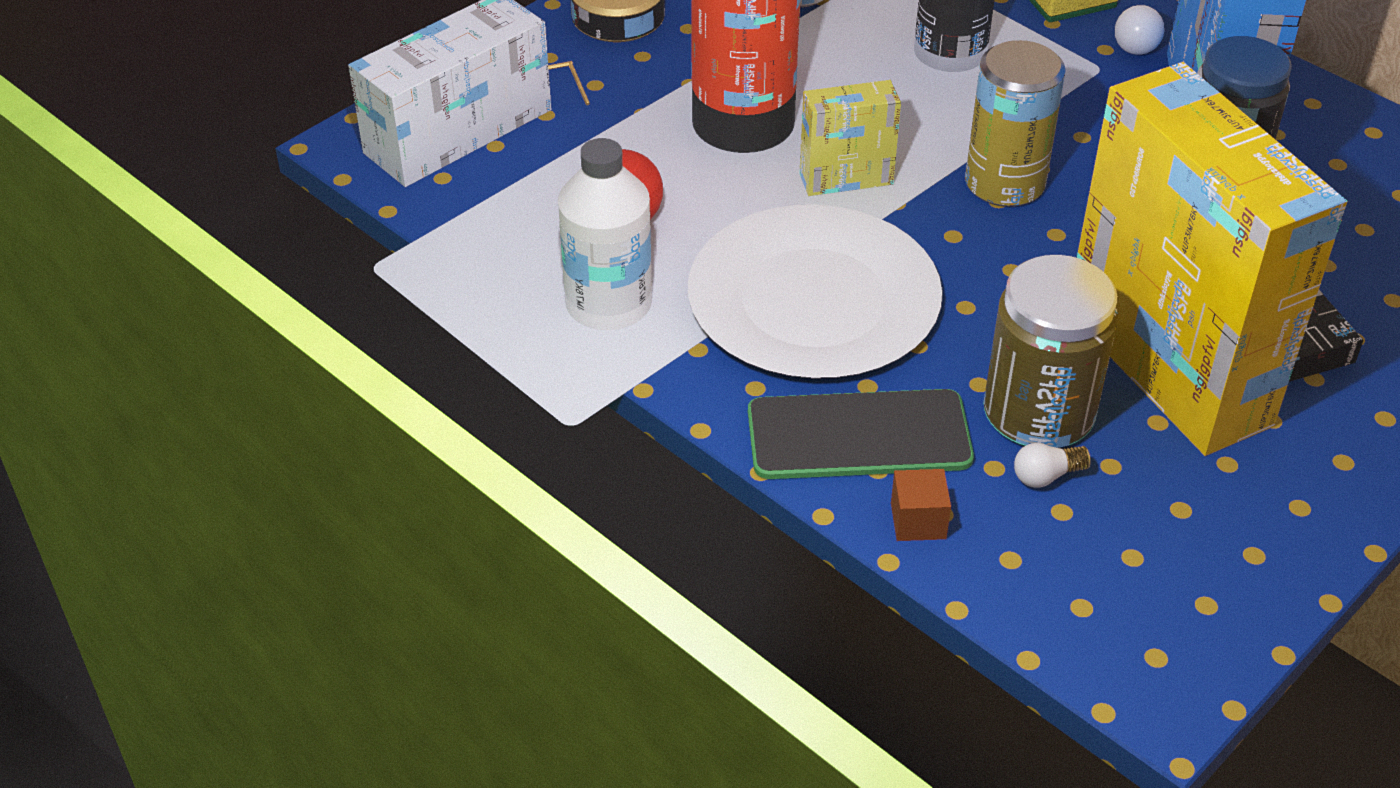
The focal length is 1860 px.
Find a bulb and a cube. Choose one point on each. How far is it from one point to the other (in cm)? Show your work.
Bulb: pixel (1048, 463), depth ≈ 127.9 cm
Cube: pixel (920, 505), depth ≈ 124.4 cm
Gap in the image plane ≈ 9.6 cm
Depth gap = 127.9 - 124.4 = 3.5 cm
Straight-line distance = sqrt(gap in the image plane^2 + depth gap^2) = sqrt(9.6^2 + 3.5^2) = 10.2 cm
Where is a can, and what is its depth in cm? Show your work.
Position in the image: (1014, 122)
Edge pixels: (1003, 205), (1026, 41)
Apparent size = sqrt((1026 - 1003)^2 + (205 - 41)^2) = 166 px
Actual size ≈ 13.2 cm
Distance = focal length * actual size / apparent size = 1860 * 13.2 / 166 = 147.9 cm
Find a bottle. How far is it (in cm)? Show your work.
Position in the image: (605, 240)
Edge pixels: (560, 235), (649, 232)
Apparent size = sqrt((649 - 560)^2 + (235 - 232)^2) = 89 px
Actual size ≈ 6.5 cm
Distance = focal length * actual size / apparent size = 1860 * 6.5 / 89 = 135.8 cm
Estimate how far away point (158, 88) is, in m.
2.784
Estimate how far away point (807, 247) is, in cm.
146.8
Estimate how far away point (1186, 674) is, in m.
1.190
